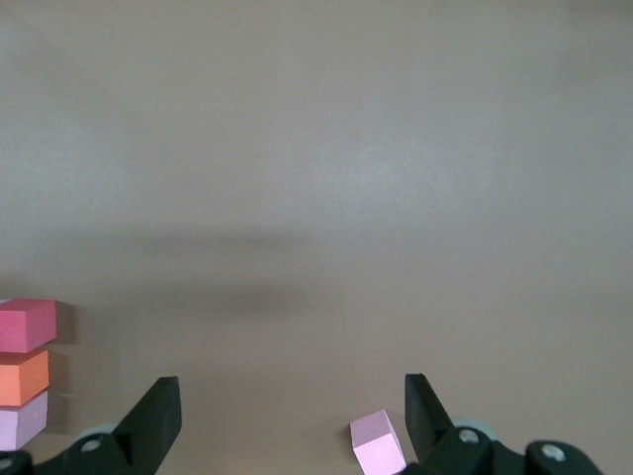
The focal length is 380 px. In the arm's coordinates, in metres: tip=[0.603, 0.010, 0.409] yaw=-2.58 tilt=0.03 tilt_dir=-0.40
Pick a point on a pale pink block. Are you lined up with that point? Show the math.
Pale pink block: pixel (374, 439)
Spot straight below the gripper: (314, 254)
Error right in the image ≈ 0.082 m
Error up in the image ≈ -0.258 m
Image right, in the arm's axes = (cos(yaw), sin(yaw)) = (cos(-2.58), sin(-2.58)) = (-0.846, -0.533)
Image up, in the arm's axes = (-sin(yaw), cos(yaw)) = (0.533, -0.846)
Move = error right × image right + error up × image up = 0.082 × (-0.846, -0.533) + (-0.258) × (0.533, -0.846) = (-0.207, 0.175) m
Goal = tip + move = (0.603, 0.010) + (-0.207, 0.175) = (0.396, 0.185) m
Length of the move = √((-0.207)² + 0.175²) = 0.271 m
Lined up (within 0.02 m)? 0.271 ≥ 0.02, so no
